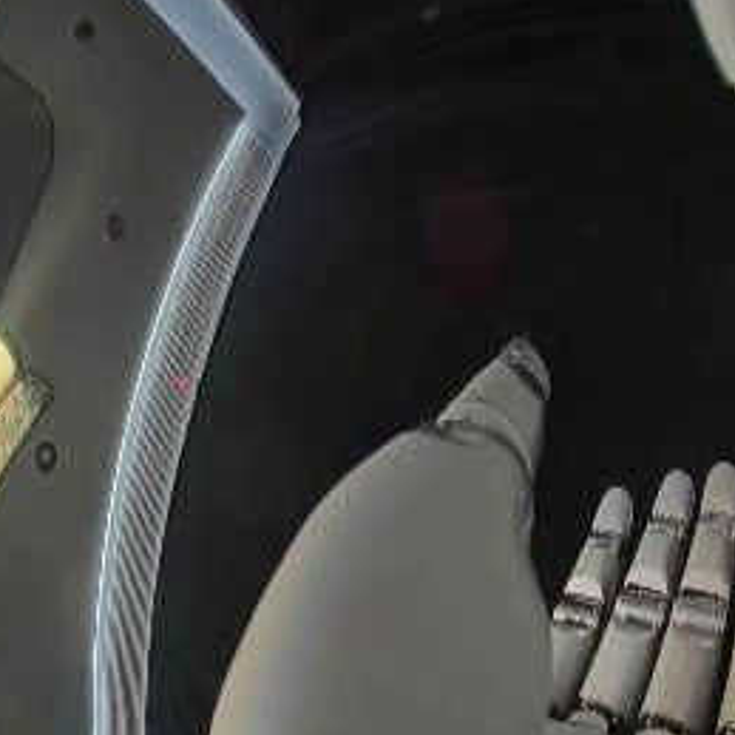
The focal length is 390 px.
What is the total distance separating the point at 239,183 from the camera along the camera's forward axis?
1.81 meters

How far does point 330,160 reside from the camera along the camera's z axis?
4.922 feet

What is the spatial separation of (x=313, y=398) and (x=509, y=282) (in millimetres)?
520

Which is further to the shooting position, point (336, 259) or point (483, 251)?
point (336, 259)

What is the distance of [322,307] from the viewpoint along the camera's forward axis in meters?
1.12

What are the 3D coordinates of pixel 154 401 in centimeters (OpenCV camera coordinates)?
(-80.5, 6.0, 139.7)

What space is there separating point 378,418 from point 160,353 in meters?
1.06

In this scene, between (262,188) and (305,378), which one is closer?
(305,378)

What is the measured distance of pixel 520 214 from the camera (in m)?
0.79

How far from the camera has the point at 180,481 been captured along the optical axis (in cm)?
132.5

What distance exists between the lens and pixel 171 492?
132.4 cm

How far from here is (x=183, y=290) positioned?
1.56m

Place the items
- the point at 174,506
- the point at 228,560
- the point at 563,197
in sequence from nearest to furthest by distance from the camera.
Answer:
the point at 563,197
the point at 228,560
the point at 174,506

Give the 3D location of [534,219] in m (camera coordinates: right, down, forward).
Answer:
(0.331, -0.263, 0.758)

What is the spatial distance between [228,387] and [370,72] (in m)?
1.26

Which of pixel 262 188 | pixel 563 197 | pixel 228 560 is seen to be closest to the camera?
pixel 563 197

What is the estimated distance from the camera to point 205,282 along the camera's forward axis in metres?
1.60

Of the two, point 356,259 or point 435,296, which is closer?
point 435,296

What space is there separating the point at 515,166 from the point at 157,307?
1.34m

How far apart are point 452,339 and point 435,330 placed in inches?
2.00

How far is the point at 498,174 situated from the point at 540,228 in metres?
0.22

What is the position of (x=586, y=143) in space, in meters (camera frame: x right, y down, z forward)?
(0.451, -0.438, 0.753)

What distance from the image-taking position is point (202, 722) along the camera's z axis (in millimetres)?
872
